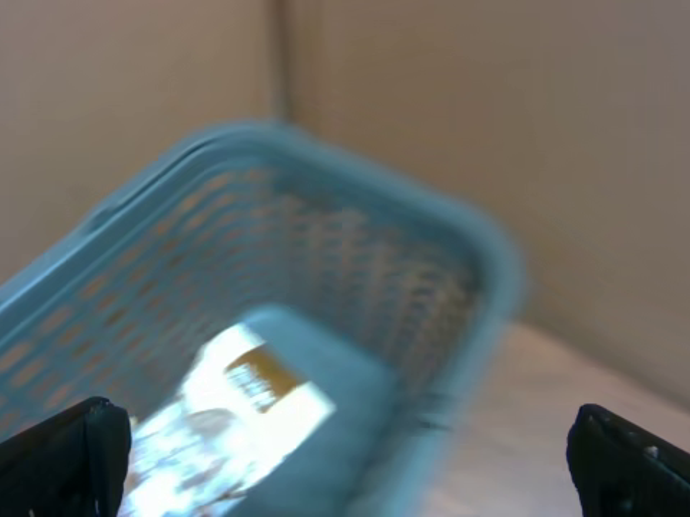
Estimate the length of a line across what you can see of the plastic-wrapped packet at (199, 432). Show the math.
True size ≈ 12.5 cm
Endpoints: (170, 403), (251, 484)
Size in pixels = √((251 − 170)² + (484 − 403)²) = 115 px
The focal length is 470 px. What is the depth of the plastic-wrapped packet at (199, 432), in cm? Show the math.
Depth = focal length × true size ÷ size in pixels = 470 × 12.5 ÷ 115 = 51.1 cm
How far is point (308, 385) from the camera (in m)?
0.54
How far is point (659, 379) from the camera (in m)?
0.58
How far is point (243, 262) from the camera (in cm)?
52.4
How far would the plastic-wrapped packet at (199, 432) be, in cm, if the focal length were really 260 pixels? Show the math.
Depth = focal length × true size ÷ size in pixels = 260 × 12.5 ÷ 115 = 28.3 cm
